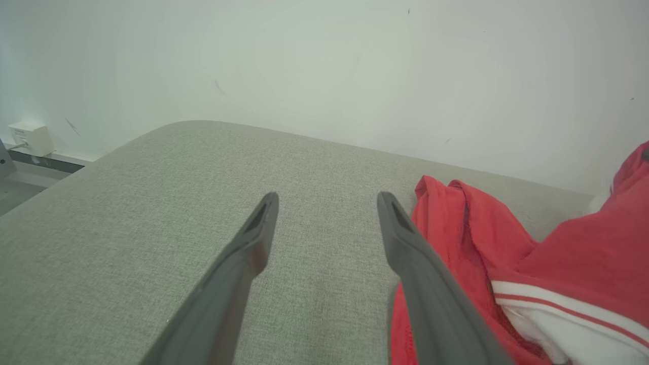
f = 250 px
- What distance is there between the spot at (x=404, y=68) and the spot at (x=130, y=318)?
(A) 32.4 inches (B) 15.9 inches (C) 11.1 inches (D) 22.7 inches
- D
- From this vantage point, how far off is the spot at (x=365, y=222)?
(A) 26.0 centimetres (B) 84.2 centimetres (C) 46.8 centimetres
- A
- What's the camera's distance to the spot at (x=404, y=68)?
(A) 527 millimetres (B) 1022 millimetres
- A
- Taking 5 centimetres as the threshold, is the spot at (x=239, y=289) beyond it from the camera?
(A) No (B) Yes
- B
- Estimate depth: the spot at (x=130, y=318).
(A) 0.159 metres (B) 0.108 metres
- A
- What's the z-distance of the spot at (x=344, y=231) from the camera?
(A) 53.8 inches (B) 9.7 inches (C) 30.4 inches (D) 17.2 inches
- B
